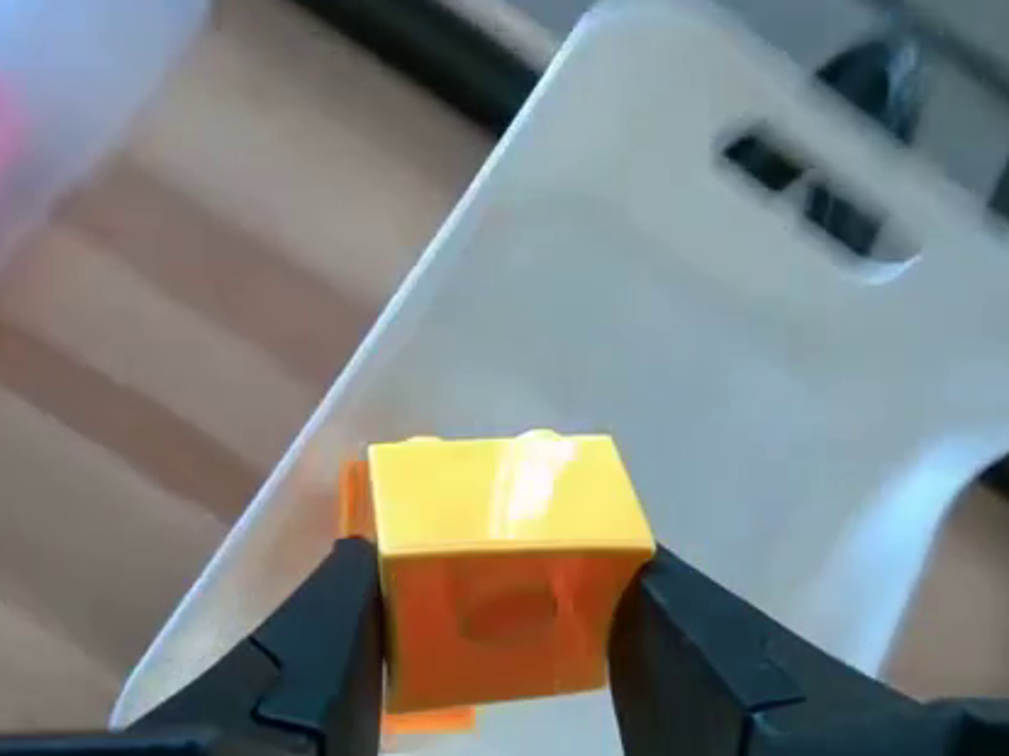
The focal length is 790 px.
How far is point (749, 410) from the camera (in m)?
0.246
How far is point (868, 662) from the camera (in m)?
0.180
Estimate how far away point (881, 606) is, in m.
0.187
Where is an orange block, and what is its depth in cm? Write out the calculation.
Pixel: (505, 567)
Edge pixels: (384, 595), (650, 534)
Apparent span = sqrt((650 - 384)**2 + (595 - 534)**2) = 273 px
True span ~ 3.1 cm
Distance from the camera = focal length * true span / apparent span = 790 * 3.1 / 273 = 9.0 cm
